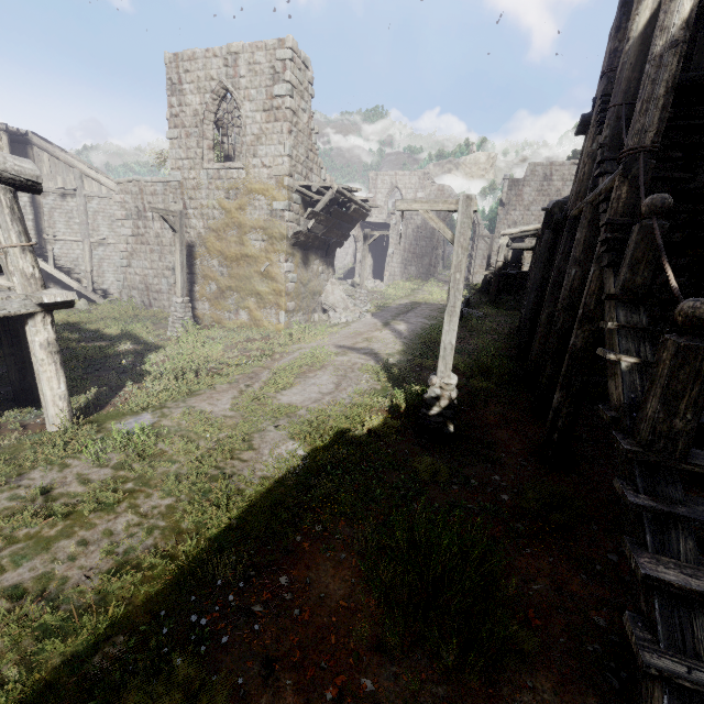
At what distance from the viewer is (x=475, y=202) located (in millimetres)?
6570

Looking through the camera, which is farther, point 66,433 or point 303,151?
point 303,151

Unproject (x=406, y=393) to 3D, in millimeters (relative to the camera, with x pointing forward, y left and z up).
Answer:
(9758, -1509, -1143)

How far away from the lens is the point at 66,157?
2202cm

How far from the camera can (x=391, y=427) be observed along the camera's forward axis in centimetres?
767

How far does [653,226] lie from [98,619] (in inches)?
283

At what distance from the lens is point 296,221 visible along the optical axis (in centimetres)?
1559

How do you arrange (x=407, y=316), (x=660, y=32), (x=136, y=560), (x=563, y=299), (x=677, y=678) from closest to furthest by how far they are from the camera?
(x=677, y=678), (x=136, y=560), (x=660, y=32), (x=563, y=299), (x=407, y=316)

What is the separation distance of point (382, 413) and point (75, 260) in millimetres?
25331

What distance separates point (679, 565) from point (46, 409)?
9187 mm

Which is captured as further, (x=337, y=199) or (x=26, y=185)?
(x=337, y=199)

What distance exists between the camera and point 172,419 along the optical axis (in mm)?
7223

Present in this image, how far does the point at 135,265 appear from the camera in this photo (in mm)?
19359

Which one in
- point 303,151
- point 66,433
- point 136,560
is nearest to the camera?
point 136,560

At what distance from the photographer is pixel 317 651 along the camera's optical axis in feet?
10.7

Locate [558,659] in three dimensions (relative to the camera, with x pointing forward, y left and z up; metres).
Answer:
(3.26, -1.91, -2.85)

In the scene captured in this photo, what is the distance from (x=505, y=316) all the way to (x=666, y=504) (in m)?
20.4

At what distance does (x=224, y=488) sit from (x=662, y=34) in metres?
8.90

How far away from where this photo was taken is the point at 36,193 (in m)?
6.44

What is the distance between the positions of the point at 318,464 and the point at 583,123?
39.0ft

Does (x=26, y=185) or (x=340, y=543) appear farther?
(x=26, y=185)

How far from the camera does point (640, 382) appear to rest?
12.1 ft

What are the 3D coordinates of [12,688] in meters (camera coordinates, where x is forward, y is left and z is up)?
(2.79, 2.69, -2.66)
